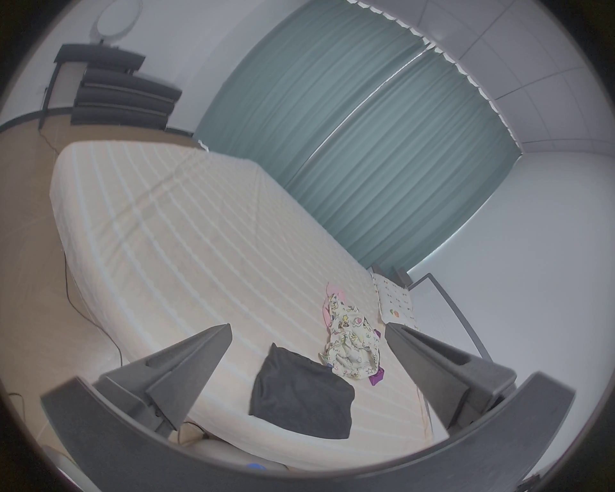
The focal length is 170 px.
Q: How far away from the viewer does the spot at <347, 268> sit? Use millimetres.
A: Approximately 1203 mm.
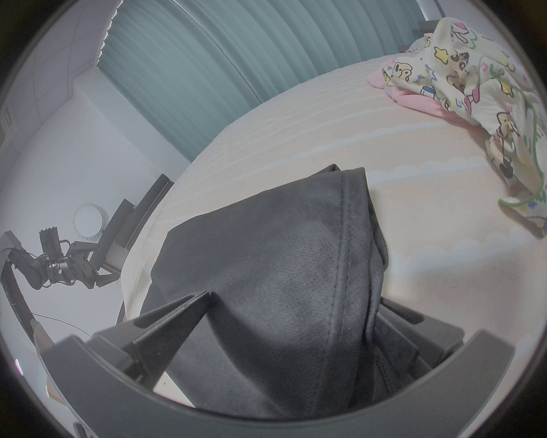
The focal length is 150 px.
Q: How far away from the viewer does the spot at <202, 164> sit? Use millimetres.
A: Approximately 589 mm.
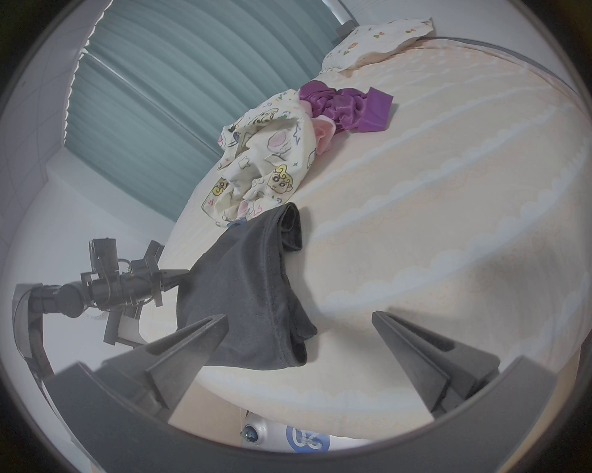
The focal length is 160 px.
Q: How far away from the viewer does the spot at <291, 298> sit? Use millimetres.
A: Approximately 132 mm.
